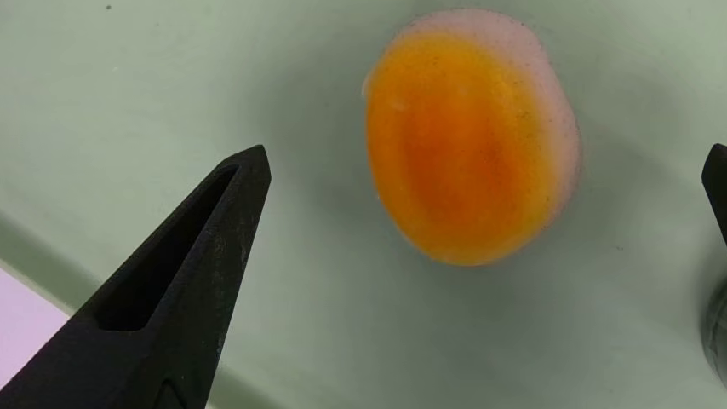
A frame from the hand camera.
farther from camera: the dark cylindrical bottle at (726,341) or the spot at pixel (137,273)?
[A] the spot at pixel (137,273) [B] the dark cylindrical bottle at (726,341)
B

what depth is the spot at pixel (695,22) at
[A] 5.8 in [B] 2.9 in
A

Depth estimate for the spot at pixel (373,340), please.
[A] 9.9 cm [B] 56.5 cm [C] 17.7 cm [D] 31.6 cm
C

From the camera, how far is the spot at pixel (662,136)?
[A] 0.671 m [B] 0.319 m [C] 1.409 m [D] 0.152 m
D

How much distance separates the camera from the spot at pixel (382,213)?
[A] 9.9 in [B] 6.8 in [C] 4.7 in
B

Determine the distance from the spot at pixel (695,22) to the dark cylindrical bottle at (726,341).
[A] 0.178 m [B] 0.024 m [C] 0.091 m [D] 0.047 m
C

